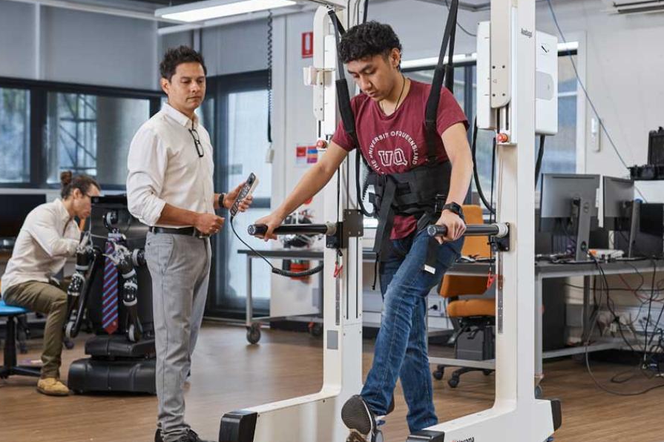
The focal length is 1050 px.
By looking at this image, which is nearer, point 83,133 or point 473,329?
point 473,329

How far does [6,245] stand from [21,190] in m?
0.50

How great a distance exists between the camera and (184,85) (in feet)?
13.4

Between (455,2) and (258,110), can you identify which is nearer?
(455,2)

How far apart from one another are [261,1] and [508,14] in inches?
177

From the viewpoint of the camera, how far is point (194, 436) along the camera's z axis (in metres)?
4.15

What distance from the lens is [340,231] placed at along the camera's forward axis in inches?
159

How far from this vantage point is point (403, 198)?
3656 mm

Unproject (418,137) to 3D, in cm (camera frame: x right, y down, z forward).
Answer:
(30, -28, 360)

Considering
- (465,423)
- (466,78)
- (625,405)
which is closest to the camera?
(465,423)

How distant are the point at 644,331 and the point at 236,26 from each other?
5.04m

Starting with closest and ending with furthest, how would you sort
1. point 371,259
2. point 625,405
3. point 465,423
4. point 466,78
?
1. point 465,423
2. point 625,405
3. point 371,259
4. point 466,78

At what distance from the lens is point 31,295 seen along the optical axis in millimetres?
6224

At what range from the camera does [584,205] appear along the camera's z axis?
21.9 ft

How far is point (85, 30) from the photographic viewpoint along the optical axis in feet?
33.1

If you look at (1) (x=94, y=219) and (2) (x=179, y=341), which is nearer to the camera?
(2) (x=179, y=341)

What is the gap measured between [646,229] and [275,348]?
2.96 m

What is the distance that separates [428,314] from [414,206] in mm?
5088

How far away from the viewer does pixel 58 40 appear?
9.91m

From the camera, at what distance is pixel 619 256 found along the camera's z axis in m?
6.74

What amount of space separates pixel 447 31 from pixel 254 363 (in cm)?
429

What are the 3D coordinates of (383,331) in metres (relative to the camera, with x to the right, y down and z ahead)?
(0.17, 0.37, 3.53)

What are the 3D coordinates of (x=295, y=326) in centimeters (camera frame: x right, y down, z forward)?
(-33, 96, 953)
